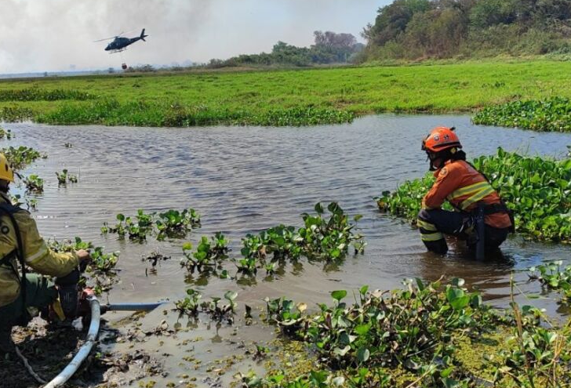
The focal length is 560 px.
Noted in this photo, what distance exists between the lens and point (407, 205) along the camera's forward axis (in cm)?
889

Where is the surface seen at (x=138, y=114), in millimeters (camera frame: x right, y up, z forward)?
(-6616, 3600, 25303)

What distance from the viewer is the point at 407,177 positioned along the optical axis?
39.0 ft

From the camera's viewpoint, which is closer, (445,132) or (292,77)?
(445,132)

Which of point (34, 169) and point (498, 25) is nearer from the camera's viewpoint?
point (34, 169)

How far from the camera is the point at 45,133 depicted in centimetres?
2243

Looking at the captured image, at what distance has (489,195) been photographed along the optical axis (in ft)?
22.5

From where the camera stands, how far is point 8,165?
4869 mm

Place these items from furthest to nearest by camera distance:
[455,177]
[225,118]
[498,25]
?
[498,25], [225,118], [455,177]

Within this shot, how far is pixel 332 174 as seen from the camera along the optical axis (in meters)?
12.5

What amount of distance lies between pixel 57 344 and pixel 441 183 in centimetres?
460

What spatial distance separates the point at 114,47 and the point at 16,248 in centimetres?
5449

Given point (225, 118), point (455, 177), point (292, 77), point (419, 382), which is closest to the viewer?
point (419, 382)

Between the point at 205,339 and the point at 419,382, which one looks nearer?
the point at 419,382

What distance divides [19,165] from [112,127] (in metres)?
9.30

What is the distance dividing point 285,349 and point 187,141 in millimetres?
14475

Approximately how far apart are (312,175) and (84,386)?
8.69 meters

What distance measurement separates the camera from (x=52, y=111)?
98.3 ft

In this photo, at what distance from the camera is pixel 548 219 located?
752 centimetres

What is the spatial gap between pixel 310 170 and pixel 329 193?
7.43 ft

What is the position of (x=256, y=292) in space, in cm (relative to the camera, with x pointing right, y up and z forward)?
(-32, -110, 626)

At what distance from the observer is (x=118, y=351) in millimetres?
4884

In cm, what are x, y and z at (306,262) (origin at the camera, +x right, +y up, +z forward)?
(26, -88, 712)
